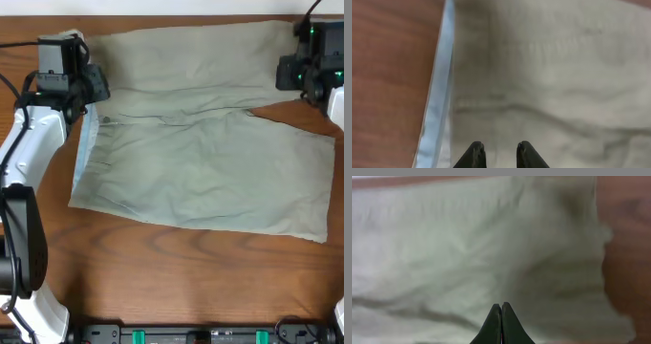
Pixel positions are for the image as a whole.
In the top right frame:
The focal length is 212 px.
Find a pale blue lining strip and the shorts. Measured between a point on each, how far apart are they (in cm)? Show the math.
Pale blue lining strip: pixel (433, 122), depth ≈ 20.0 cm
Shorts: pixel (566, 64), depth ≈ 26.0 cm
Offset across the image ≈ 15.5 cm
Depth offset = 26.0 - 20.0 = 6.0 cm
Straight-line distance = √(offset across the image² + depth offset²) = √(15.5² + 6.0²) = 16.6 cm
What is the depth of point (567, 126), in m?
0.237
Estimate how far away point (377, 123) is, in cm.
18.6
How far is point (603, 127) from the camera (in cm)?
25.0
